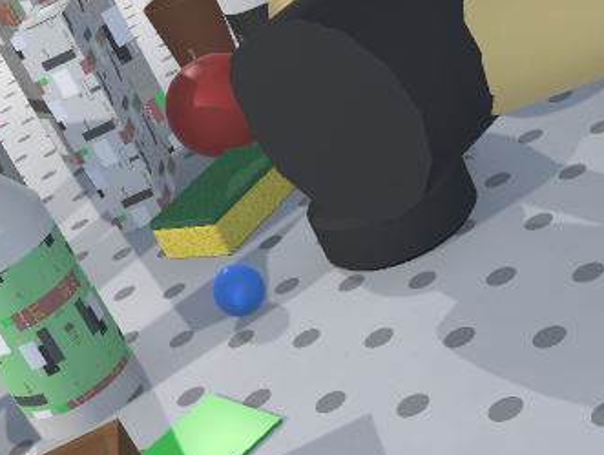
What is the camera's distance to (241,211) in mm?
781

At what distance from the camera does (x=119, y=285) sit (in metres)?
0.812

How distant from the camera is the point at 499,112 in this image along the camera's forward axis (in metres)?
0.380

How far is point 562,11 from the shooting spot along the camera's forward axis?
0.358 meters
